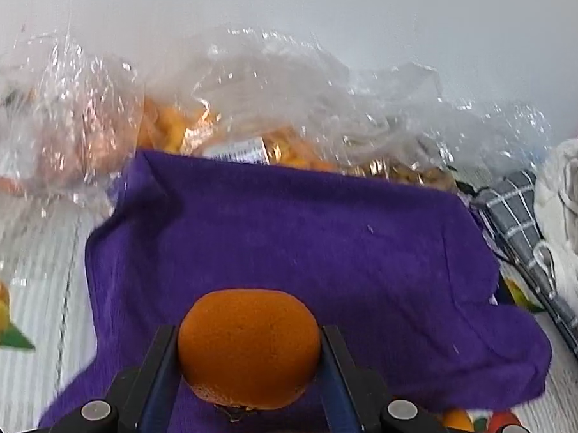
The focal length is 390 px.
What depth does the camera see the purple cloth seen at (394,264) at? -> 335mm
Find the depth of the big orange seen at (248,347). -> 101mm
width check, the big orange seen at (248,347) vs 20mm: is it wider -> Yes
